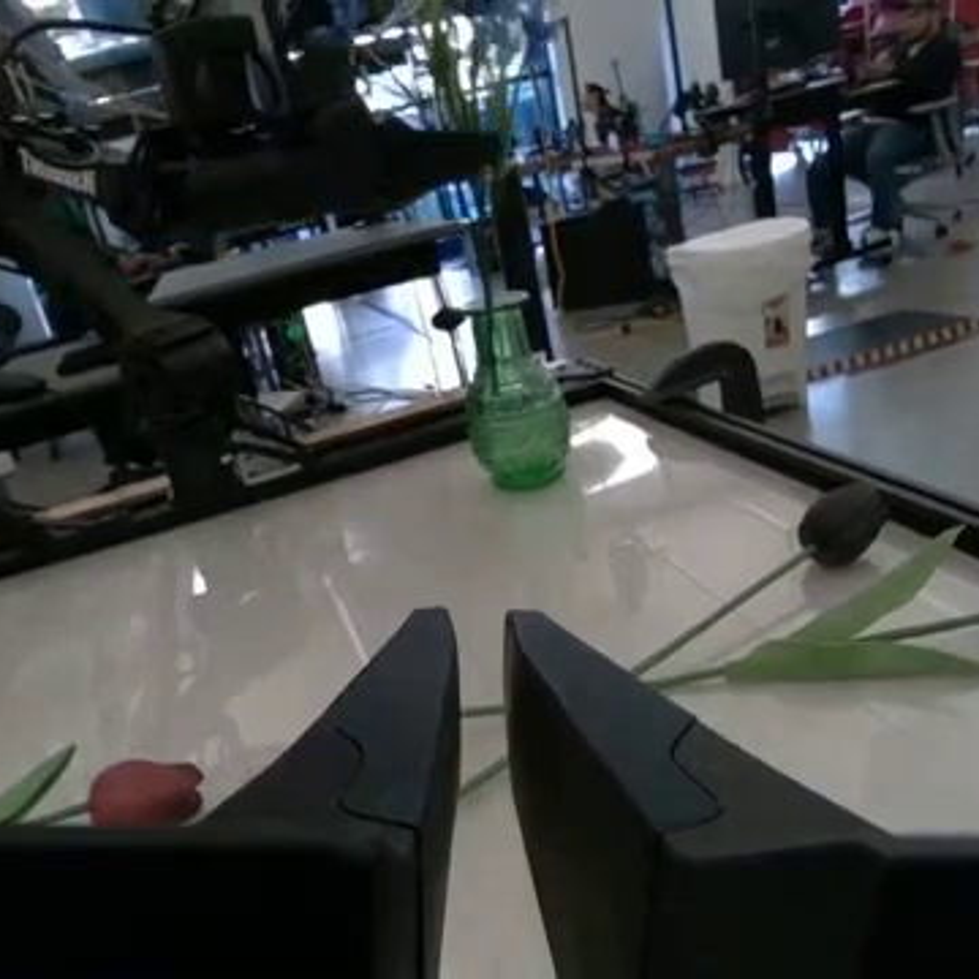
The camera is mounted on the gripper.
Coming at the leaf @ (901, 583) from the side nearest the gripper: is that from the right or left in the image?
=> left
Nudging the leaf sideways with fingers on its right side in the camera's view: away from the gripper or toward the gripper?
=> toward the gripper
